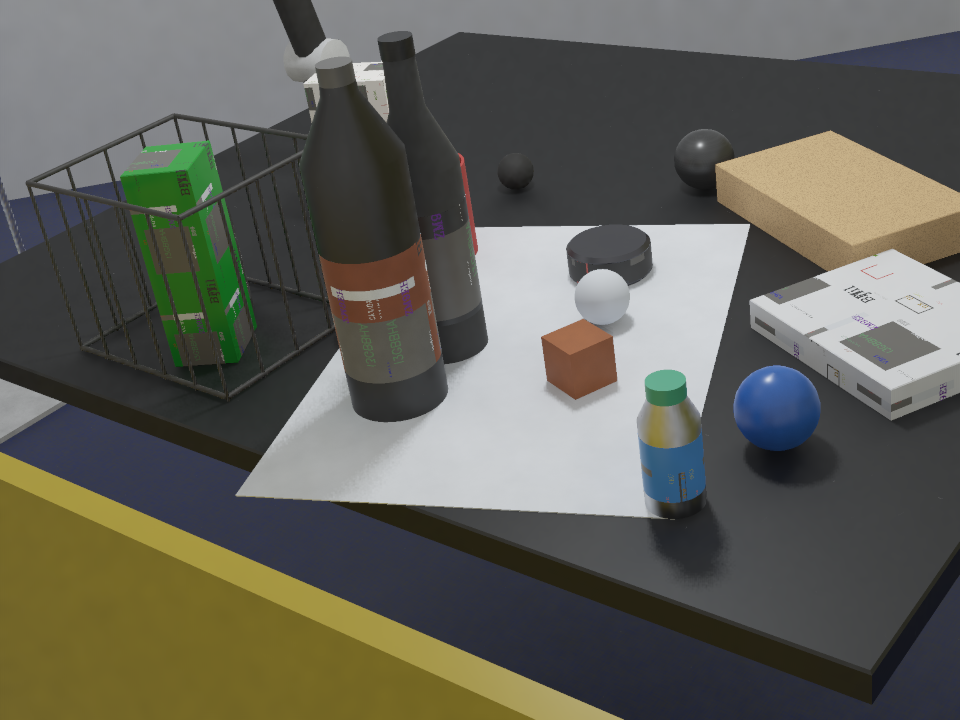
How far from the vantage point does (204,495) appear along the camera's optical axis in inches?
91.82

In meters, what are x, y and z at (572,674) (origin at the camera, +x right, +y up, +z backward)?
(0.124, -0.421, -1.828)

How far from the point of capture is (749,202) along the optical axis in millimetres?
1432

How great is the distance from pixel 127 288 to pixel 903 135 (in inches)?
35.67

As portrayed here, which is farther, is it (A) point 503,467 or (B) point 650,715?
(B) point 650,715

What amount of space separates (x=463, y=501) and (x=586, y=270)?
0.357m

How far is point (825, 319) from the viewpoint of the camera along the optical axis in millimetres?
1186

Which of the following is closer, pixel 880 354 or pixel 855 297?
pixel 880 354

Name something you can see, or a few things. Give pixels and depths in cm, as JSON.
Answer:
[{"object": "bottle", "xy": [436, 203], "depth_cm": 119.6}]

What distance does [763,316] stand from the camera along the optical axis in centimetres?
122.3

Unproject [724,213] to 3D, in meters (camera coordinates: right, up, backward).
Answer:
(0.264, 0.158, -1.474)

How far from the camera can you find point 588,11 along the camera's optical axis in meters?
3.684

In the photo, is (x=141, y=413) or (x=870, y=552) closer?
(x=870, y=552)

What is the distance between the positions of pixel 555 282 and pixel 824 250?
0.266 meters

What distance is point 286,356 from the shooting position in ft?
4.323

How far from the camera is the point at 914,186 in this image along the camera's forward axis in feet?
4.458

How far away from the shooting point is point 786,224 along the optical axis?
4.502 feet

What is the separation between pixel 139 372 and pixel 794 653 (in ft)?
2.395
